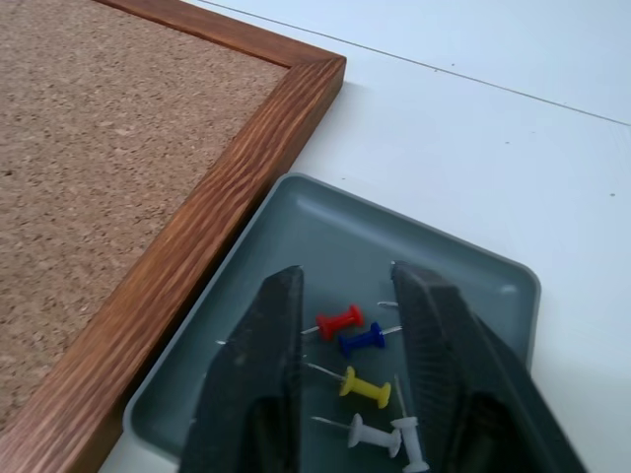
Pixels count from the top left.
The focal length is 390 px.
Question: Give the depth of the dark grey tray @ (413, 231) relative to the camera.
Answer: 0.136 metres from the camera.

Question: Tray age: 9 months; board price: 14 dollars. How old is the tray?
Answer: 9 months

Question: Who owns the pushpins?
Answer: I can't tell from the photo who owns the pushpins.

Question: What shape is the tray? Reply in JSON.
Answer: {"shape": "rounded rectangle"}

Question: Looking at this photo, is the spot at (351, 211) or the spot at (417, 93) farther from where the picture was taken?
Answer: The spot at (417, 93) lies farther out.

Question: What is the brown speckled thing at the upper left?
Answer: It is a cork board with a wooden frame.

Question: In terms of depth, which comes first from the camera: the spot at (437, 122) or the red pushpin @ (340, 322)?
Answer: The red pushpin @ (340, 322), I think.

